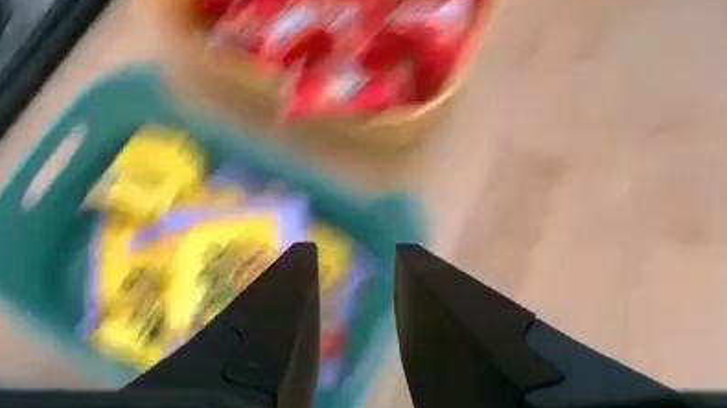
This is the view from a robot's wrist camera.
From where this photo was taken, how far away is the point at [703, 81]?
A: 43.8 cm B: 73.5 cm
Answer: A
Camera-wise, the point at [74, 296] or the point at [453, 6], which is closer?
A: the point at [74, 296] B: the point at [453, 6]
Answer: A
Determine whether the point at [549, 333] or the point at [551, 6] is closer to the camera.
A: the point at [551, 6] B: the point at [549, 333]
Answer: B
